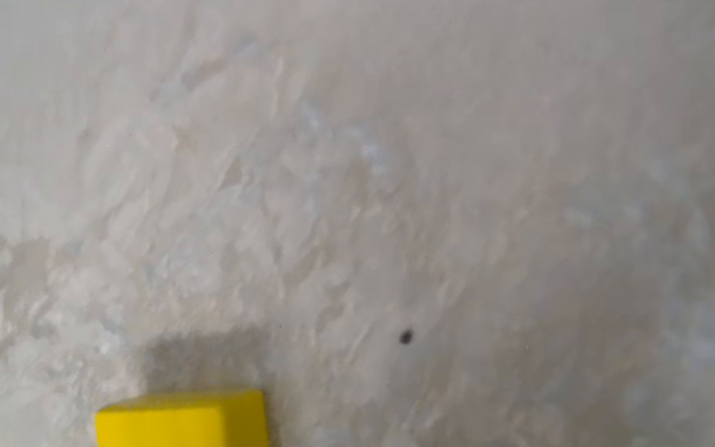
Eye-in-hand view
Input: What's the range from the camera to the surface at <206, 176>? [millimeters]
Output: approx. 116 millimeters
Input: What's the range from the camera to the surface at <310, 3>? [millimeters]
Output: approx. 110 millimeters
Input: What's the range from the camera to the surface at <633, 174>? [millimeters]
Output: approx. 90 millimeters
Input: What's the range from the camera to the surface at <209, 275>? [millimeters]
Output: approx. 115 millimeters
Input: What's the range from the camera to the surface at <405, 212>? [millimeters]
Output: approx. 101 millimeters
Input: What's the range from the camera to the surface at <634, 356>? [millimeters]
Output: approx. 88 millimeters
